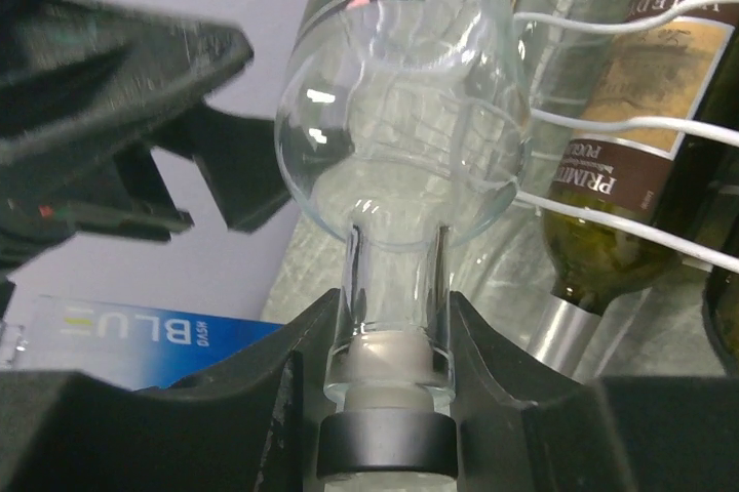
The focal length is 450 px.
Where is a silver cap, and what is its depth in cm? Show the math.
Location: (568, 325)
Endpoints: (540, 325), (585, 347)
Size in the image = sqrt((585 - 540)**2 + (347 - 325)**2) = 50 px
True size ~ 2.5 cm
Depth = focal length * true size / size in the image = 450 * 2.5 / 50 = 22.5 cm
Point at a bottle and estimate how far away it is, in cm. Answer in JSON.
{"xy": [686, 66], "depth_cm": 18.7}
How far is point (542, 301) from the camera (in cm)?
30.9
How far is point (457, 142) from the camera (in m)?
0.13
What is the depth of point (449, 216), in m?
0.14
